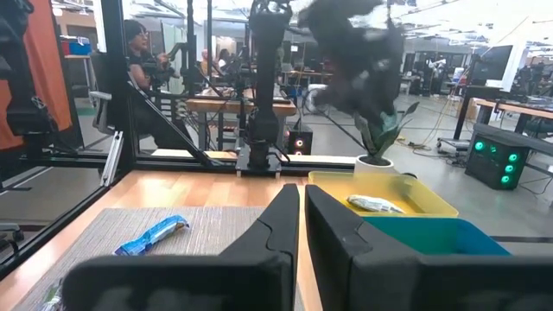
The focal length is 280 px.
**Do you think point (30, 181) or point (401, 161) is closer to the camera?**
Point (30, 181), I think.

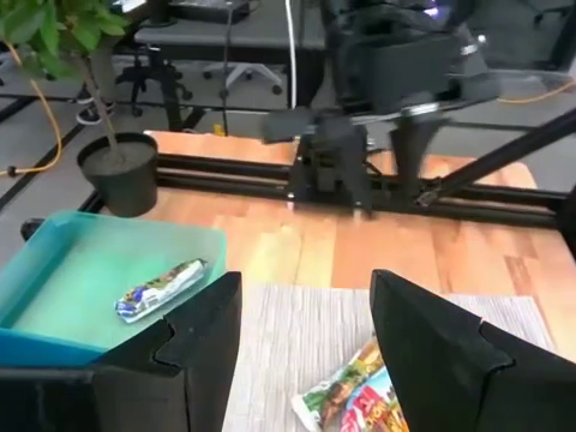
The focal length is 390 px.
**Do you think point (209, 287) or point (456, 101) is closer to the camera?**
Point (209, 287), I think.

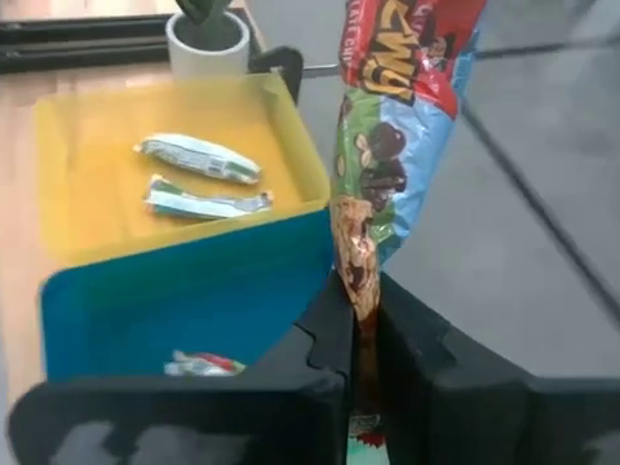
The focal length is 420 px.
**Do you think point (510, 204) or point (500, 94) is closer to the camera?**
Point (510, 204), I think.

